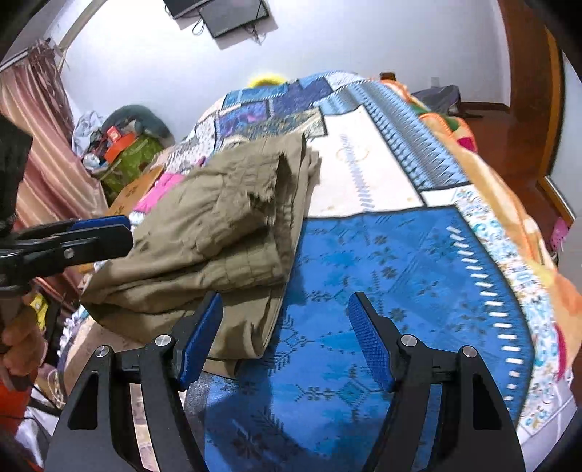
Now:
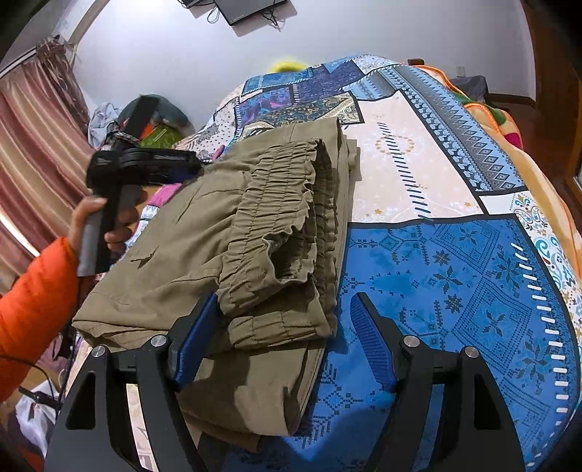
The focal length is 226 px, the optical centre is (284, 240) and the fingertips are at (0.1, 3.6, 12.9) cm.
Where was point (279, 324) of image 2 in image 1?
[246, 267]
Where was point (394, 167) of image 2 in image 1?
[349, 173]
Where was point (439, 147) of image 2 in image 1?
[391, 154]
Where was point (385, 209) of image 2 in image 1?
[336, 206]
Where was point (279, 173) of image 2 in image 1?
[249, 178]
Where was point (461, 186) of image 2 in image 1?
[406, 184]
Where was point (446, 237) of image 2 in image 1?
[386, 225]
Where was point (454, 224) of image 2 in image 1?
[394, 214]
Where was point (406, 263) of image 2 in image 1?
[350, 244]
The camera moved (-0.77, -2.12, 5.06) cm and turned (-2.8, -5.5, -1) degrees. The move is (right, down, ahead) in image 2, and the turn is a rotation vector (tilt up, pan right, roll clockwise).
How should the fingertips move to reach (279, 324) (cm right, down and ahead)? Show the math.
In image 1: (246, 267)
Lens distortion: too large to triangulate
Depth ≈ 10.8 cm
Right of the camera ≈ -0.2 cm
Down from the camera ≈ 4.2 cm
From the fingertips = (right, down, depth) - fingertips = (-0.2, 4.2, 10.8) - (0.1, 3.6, 12.9) = (-0.3, 0.6, -2.1) cm
Between the fingers? yes
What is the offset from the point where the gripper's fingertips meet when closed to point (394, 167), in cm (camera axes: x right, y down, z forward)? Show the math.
In image 1: (349, 173)
Lens distortion: too large to triangulate
Depth ≈ 22.6 cm
Right of the camera ≈ 12.7 cm
Down from the camera ≈ -8.4 cm
From the fingertips = (right, down, depth) - fingertips = (12.7, -8.4, 22.6) - (0.1, 3.6, 12.9) = (12.6, -12.0, 9.7) cm
Between the fingers? no
